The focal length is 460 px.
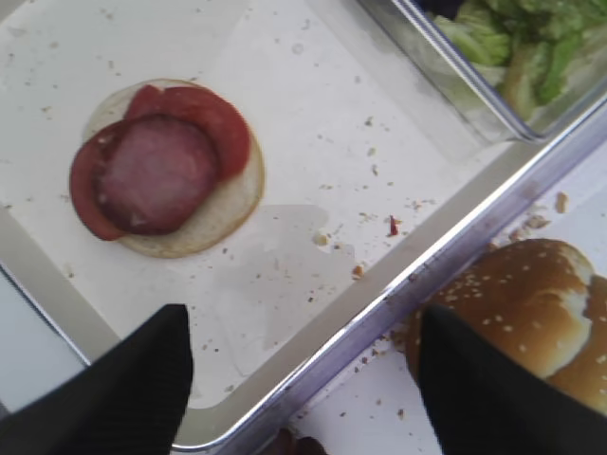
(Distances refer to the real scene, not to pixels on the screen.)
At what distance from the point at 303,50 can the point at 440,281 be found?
5.66 inches

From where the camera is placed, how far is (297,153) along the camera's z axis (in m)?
0.248

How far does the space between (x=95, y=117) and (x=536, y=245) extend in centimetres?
21.3

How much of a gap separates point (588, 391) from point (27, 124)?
0.928 ft

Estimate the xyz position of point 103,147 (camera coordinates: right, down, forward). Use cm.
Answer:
(-9.4, -3.0, 21.6)

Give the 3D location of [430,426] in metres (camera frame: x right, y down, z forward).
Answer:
(0.066, 0.114, 0.250)

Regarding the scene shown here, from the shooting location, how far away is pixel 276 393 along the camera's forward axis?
22.6 cm

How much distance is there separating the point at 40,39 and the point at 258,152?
130mm

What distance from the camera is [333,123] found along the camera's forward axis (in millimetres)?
248

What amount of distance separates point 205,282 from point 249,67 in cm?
11.7

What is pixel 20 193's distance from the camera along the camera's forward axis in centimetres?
24.6

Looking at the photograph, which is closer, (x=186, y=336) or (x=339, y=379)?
(x=186, y=336)

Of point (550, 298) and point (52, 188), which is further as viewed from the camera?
point (52, 188)

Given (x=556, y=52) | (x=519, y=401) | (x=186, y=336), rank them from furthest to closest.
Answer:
(x=556, y=52) → (x=186, y=336) → (x=519, y=401)

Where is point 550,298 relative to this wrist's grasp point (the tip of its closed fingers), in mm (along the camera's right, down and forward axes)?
(87, -3, 47)

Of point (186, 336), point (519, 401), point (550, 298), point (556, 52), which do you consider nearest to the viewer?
point (519, 401)

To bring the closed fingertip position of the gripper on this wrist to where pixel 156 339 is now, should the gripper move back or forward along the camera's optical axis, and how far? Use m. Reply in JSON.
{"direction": "back", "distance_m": 0.023}

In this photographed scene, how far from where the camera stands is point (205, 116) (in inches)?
8.85

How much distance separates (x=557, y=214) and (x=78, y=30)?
0.273 m

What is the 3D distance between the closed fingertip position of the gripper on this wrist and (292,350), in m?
0.132

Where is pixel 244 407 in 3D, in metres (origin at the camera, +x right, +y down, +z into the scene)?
(-0.031, 0.098, 0.235)

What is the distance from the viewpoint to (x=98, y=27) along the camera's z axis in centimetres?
24.7

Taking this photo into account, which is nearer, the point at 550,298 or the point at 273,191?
the point at 550,298

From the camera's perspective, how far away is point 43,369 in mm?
247

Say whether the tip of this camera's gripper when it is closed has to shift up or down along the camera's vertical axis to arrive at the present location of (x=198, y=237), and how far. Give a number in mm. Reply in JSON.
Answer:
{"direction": "up", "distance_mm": 21}

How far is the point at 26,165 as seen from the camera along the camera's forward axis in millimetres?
246

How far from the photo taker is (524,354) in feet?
0.518
